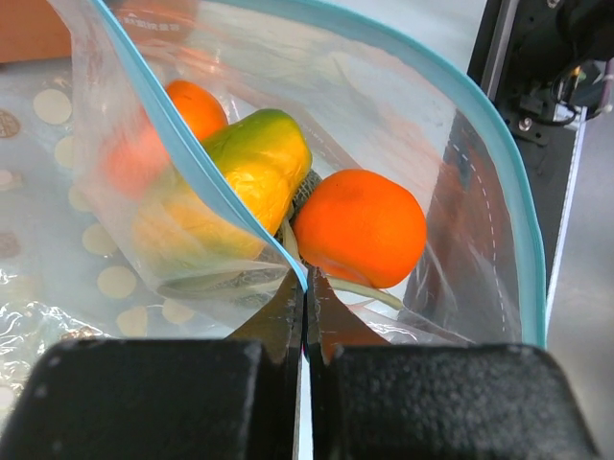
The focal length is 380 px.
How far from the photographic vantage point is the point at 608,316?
0.404 metres

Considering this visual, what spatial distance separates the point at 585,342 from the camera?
39.2 cm

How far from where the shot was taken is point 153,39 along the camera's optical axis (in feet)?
1.099

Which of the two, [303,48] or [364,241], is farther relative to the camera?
[303,48]

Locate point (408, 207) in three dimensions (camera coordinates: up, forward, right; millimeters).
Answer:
(12, 234, 63)

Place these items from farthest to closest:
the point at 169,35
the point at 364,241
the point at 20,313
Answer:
the point at 169,35, the point at 20,313, the point at 364,241

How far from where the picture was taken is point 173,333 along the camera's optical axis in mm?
313

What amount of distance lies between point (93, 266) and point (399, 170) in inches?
11.98

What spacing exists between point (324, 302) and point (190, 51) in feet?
1.081

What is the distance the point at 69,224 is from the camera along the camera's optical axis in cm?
31.4

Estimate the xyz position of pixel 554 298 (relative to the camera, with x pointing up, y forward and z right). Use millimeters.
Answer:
(-77, 392, 263)

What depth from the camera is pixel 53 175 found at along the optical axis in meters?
0.320

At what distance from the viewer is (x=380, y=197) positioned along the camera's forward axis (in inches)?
9.17

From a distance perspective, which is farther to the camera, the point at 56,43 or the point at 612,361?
the point at 612,361

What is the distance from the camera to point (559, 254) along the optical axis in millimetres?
400

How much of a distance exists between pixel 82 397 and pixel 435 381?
0.030 metres

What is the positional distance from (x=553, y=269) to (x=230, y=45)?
0.405m
